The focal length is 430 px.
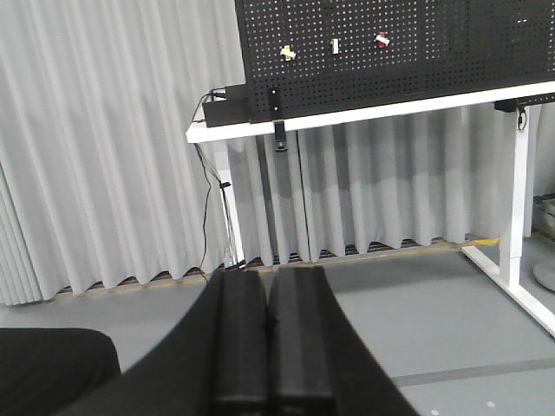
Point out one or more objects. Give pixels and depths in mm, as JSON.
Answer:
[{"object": "grey floor", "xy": [434, 302], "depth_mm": 1690}]

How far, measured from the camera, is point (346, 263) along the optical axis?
6.812 feet

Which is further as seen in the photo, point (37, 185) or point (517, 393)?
point (37, 185)

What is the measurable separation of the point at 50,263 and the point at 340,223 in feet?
4.54

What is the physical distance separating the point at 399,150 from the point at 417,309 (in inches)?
28.19

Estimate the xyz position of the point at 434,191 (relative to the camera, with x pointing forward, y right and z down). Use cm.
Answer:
(204.4, 79.1, 0.9)

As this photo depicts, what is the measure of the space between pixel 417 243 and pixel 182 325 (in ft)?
7.14

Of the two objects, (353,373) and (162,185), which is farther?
(162,185)

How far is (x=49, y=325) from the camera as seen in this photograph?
185.2 centimetres

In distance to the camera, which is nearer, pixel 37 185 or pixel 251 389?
pixel 251 389

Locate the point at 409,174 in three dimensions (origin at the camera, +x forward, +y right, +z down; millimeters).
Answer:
(2010, 665, -68)

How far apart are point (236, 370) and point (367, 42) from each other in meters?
1.17

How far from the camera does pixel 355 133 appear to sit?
74.89 inches

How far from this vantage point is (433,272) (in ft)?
6.27

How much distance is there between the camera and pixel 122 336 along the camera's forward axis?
1.74 metres

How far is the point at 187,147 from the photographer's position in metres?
1.90

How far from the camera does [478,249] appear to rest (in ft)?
6.73

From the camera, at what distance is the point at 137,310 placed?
1.90 m
